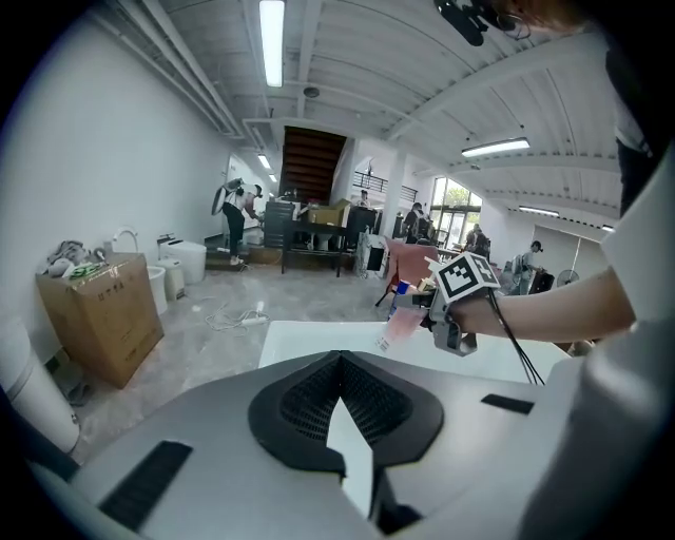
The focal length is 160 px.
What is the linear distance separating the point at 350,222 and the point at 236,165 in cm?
358.9

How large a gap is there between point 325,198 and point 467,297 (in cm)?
470.5

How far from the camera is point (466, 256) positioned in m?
0.21

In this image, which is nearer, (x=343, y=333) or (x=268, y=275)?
(x=343, y=333)

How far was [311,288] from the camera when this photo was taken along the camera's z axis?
216.6 cm

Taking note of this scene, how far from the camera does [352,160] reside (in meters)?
2.83

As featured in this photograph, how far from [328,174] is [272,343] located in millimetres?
4342

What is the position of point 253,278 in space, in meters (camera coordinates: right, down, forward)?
(-1.201, 0.129, 2.121)

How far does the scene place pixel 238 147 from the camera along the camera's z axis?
319.0 centimetres

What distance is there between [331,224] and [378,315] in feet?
6.20

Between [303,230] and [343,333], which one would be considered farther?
[303,230]

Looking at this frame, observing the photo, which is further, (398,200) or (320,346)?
(398,200)

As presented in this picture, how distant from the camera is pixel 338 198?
3.67 metres

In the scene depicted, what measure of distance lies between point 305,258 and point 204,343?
214.8 centimetres

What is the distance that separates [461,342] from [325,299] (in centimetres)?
175.5

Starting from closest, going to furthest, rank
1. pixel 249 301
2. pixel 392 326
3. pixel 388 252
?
pixel 392 326 → pixel 249 301 → pixel 388 252

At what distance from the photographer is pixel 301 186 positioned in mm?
4004

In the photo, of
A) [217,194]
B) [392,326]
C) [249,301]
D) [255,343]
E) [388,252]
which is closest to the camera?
[392,326]

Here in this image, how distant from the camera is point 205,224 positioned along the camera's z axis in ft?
8.46

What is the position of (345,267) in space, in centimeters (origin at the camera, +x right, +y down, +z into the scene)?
(15.7, -5.3, 326.9)

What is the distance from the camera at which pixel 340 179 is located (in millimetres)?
3607

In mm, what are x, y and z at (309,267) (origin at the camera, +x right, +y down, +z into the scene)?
(-532, -48, 2968)

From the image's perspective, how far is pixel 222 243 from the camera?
279.9cm
